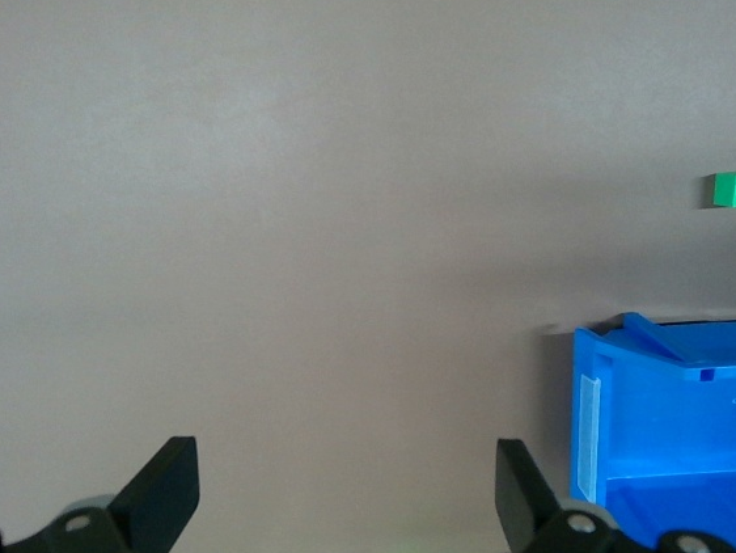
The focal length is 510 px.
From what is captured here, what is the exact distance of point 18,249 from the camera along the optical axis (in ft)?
1.968

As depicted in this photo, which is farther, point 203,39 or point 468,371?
point 468,371

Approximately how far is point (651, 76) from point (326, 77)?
1.120ft

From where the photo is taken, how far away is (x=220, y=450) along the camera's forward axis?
2.129 feet

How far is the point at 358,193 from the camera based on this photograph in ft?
1.857

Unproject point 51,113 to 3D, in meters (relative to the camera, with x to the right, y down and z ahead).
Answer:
(-0.347, -0.179, 0.561)

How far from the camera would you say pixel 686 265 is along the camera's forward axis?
1.860 feet

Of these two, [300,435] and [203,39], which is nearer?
[203,39]

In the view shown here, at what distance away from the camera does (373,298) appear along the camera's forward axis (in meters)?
0.593

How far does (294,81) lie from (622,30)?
0.345m

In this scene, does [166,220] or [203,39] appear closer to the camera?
[203,39]

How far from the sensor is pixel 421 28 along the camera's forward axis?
523 millimetres

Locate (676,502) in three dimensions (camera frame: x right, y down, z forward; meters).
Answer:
(0.371, 0.272, 0.596)

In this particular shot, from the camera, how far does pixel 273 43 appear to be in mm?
533

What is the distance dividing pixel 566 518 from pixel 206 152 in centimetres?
54.1

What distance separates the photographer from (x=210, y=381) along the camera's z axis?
24.71 inches

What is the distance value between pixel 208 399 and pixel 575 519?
589mm

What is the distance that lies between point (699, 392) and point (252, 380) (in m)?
0.545

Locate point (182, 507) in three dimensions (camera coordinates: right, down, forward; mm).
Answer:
(-52, 65, 142)

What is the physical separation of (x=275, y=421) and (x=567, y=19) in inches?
22.12

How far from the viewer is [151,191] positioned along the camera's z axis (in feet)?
1.892
